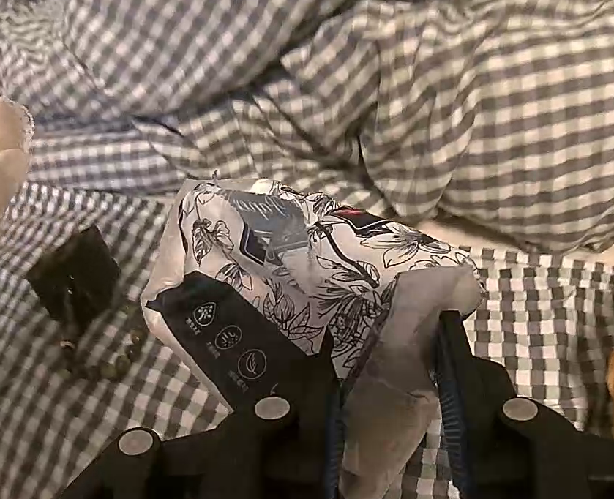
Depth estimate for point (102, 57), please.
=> ~13.6 inches
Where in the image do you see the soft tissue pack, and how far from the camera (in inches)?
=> (300, 278), 5.3 inches
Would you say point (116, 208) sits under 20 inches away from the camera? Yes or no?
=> Yes
